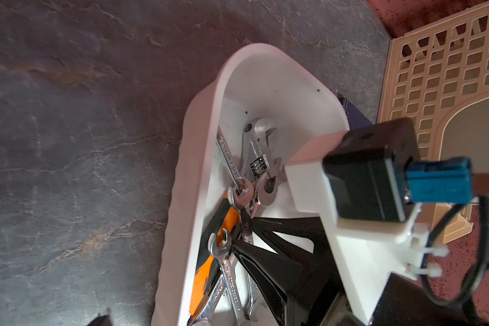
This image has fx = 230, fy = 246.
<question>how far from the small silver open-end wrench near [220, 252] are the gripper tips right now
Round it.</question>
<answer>11 cm.</answer>
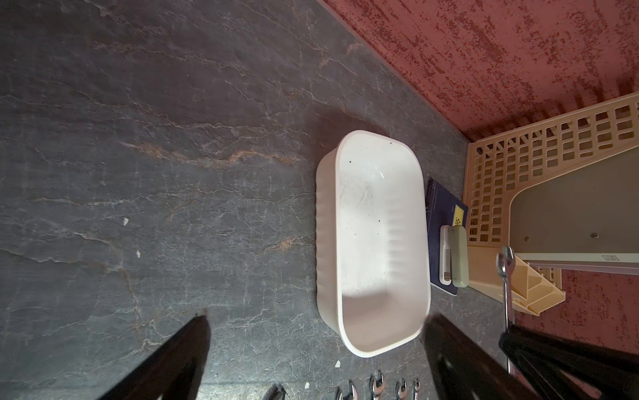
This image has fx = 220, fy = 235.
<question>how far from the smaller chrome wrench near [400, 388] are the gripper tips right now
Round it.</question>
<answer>37 cm.</answer>
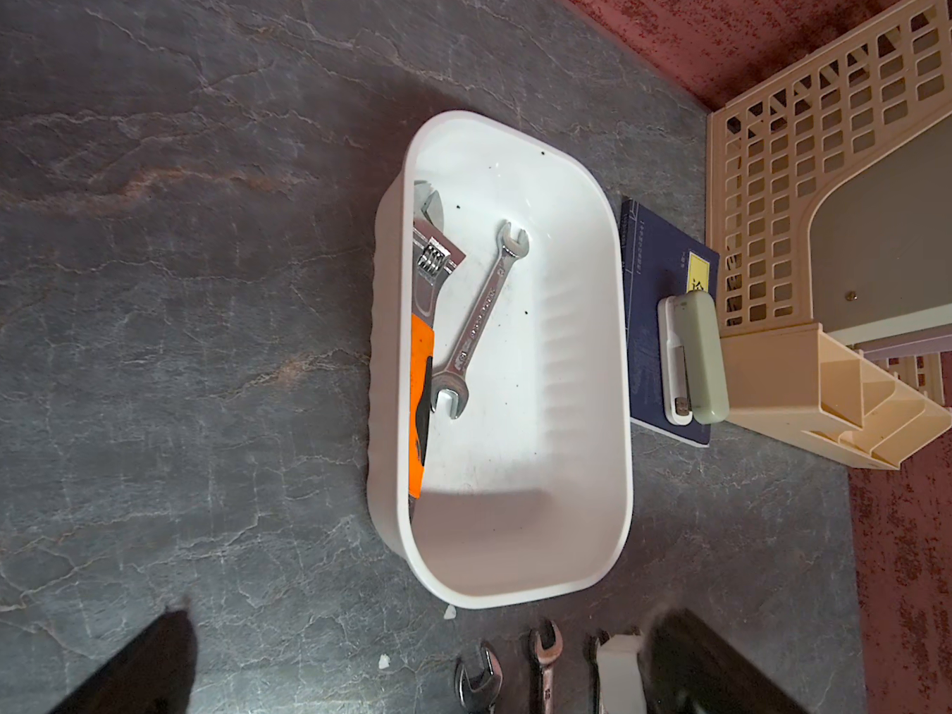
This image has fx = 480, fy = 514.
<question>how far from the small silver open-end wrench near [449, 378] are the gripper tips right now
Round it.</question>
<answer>22 cm.</answer>
